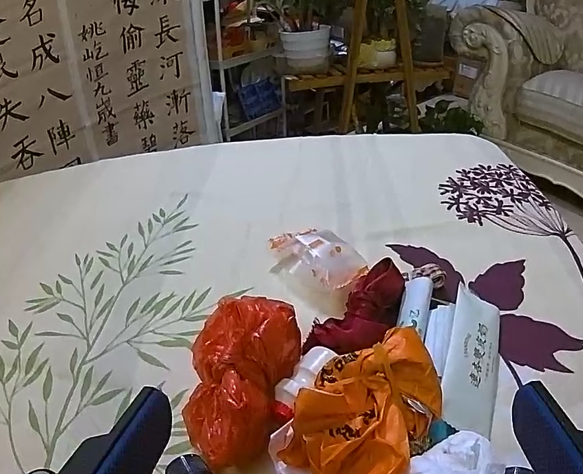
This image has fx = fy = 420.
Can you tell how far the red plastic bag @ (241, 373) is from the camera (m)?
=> about 0.174 meters
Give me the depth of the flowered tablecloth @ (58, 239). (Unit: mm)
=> about 347 millimeters
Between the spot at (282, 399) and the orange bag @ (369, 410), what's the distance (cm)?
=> about 4.8 centimeters
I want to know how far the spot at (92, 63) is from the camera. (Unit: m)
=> about 0.836 meters
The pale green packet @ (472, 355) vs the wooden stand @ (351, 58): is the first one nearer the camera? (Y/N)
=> Y
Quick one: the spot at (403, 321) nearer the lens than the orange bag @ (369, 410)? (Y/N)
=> N
